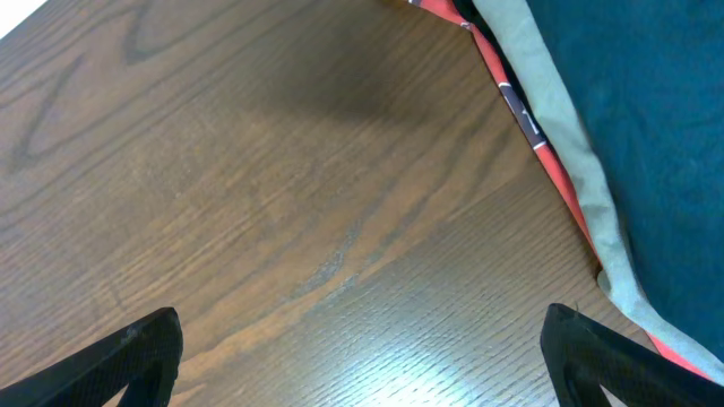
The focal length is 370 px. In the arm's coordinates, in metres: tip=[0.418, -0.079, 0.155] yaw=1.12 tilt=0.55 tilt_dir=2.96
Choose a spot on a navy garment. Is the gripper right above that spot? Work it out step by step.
Navy garment: at (637, 50)
Spot straight below the gripper: (397, 274)
Error right in the picture ~ 0.129 m
Error up in the picture ~ 0.123 m
Picture right, in the arm's axes = (cos(yaw), sin(yaw)) = (cos(1.12), sin(1.12)) = (0.436, 0.900)
Picture up, in the arm's axes = (-sin(yaw), cos(yaw)) = (-0.900, 0.436)
Move = error right * picture right + error up * picture up = 0.129 * (0.436, 0.900) + 0.123 * (-0.900, 0.436) = (-0.054, 0.170) m
New position = tip + move = (0.418, -0.079) + (-0.054, 0.170) = (0.364, 0.091) m
Distance to move = sqrt((-0.054)**2 + 0.170**2) = 0.178 m
Lined up (within 0.02 m)? 0.178 >= 0.02, so no
